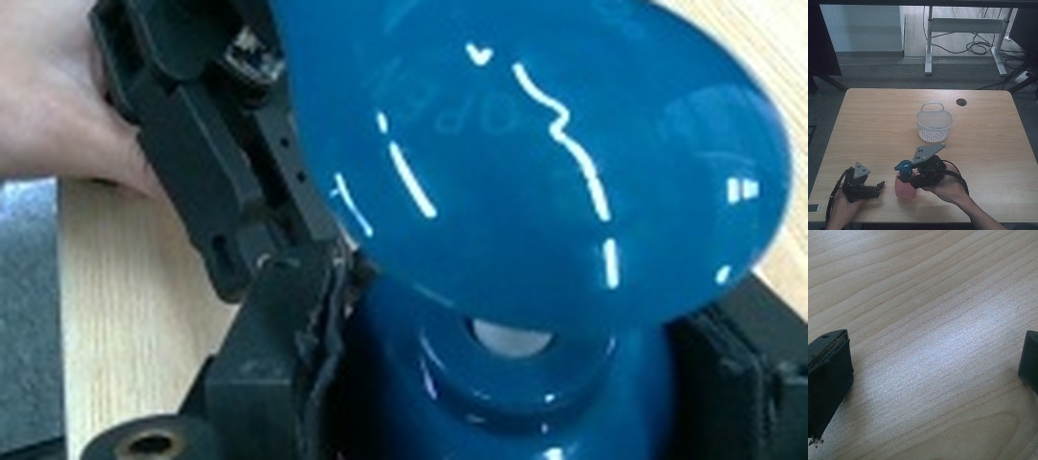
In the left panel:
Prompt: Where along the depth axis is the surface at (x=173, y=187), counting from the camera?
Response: The camera is 8.7 in from the surface at (x=173, y=187).

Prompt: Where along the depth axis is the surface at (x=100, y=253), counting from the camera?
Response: The camera is 11.4 in from the surface at (x=100, y=253).

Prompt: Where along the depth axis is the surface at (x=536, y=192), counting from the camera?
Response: The camera is 2.0 in from the surface at (x=536, y=192).

